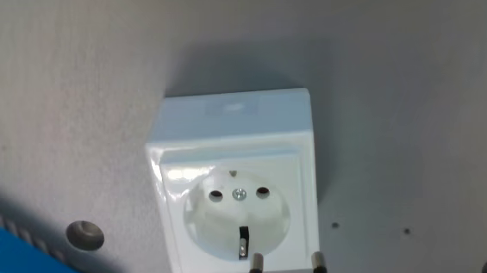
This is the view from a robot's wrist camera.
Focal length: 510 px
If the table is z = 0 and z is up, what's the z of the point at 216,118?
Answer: Its height is 1.0in.
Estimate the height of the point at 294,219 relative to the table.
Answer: It's 2.0in up.
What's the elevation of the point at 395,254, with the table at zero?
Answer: It's 0.0in up.
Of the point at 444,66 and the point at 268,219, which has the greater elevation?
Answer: The point at 268,219 is higher.
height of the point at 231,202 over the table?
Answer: It's 1.3in up.
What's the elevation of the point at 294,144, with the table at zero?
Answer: It's 1.8in up.
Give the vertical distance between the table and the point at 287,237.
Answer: Its height is 2.0in.
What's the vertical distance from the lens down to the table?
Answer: It's 8.5in up.
